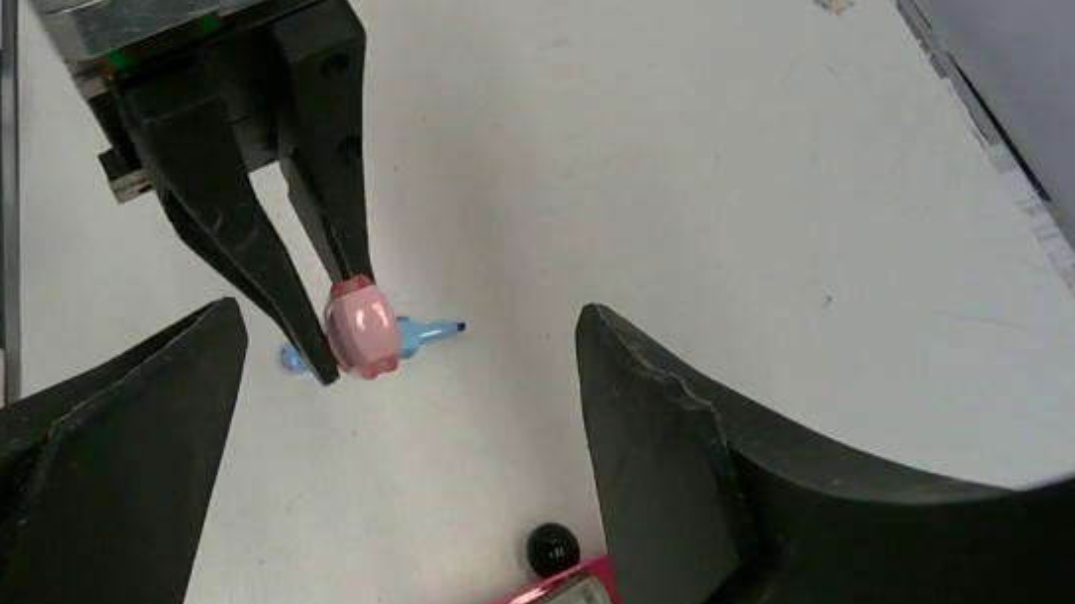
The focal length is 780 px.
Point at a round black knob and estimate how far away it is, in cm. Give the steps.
Location: (553, 549)
Edges: (529, 559), (576, 536)
Apparent size = sqrt((576 - 529)^2 + (559 - 536)^2) = 52 px
True size: about 2.8 cm
Distance = focal length * true size / apparent size = 780 * 2.8 / 52 = 42.0 cm
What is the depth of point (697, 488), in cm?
8.2
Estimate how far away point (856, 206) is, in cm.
55.2
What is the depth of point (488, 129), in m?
0.574
